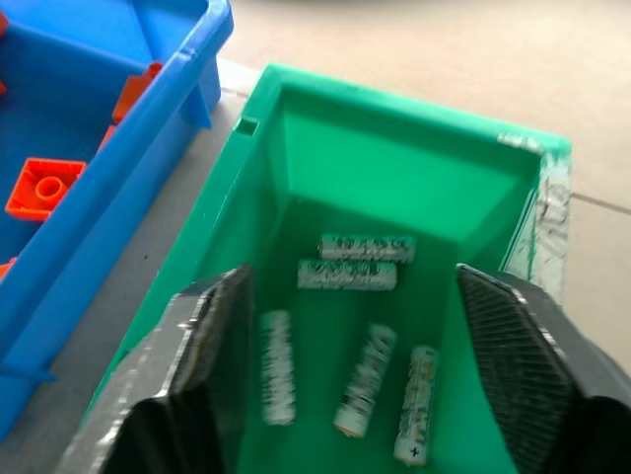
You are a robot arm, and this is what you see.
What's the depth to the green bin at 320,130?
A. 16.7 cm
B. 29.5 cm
A
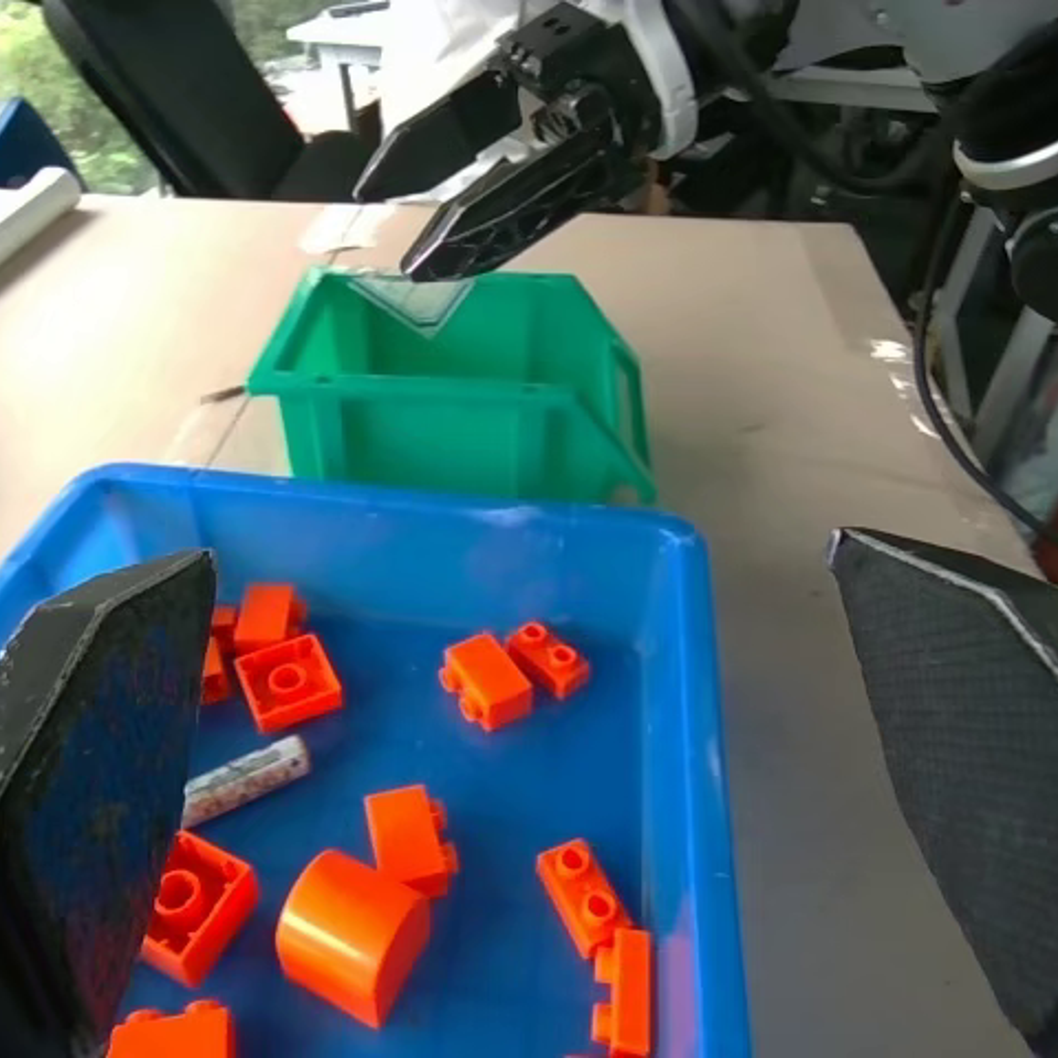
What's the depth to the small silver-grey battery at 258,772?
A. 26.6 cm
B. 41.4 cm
A
